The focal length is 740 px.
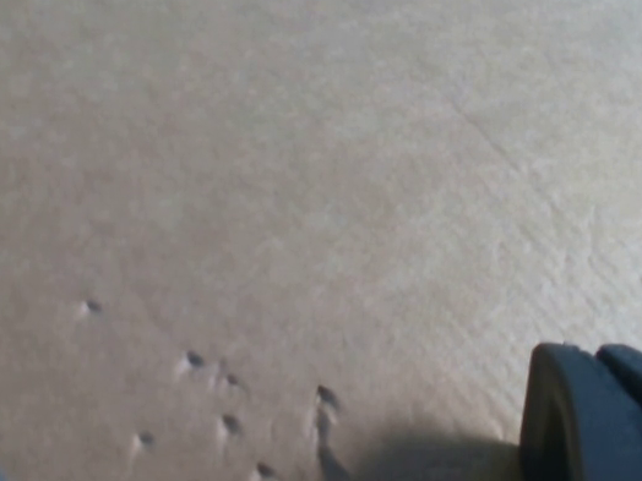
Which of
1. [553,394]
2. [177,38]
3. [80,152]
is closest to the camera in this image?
[553,394]

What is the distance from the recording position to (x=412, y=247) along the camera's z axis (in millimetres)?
142

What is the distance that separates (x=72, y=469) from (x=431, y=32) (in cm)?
13.3

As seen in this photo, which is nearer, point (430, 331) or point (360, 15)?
point (430, 331)

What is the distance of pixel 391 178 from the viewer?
5.92 inches

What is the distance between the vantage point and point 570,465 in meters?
0.085

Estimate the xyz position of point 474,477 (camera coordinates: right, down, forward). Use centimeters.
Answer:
(2.4, 3.8, 11.8)

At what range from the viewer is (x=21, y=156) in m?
0.123

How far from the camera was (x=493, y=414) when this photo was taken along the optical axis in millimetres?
127

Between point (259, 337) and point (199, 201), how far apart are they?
2.8cm

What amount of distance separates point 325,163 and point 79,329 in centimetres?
5.9

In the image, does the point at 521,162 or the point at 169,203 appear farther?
the point at 521,162

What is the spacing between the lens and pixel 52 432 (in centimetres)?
10.0

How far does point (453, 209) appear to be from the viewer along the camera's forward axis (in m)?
0.151

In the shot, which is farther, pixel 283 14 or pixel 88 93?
pixel 283 14

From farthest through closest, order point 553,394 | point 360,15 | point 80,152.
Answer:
point 360,15 → point 80,152 → point 553,394

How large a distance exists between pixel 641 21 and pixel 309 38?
0.371 feet

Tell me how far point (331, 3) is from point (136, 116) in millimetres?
64

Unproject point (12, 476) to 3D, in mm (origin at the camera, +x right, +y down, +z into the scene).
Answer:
(-40, 31, 95)

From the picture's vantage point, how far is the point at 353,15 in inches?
6.96

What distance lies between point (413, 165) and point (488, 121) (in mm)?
28

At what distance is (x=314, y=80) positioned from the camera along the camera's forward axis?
6.26 inches

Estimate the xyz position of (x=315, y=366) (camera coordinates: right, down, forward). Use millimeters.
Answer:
(-1, 20, 120)
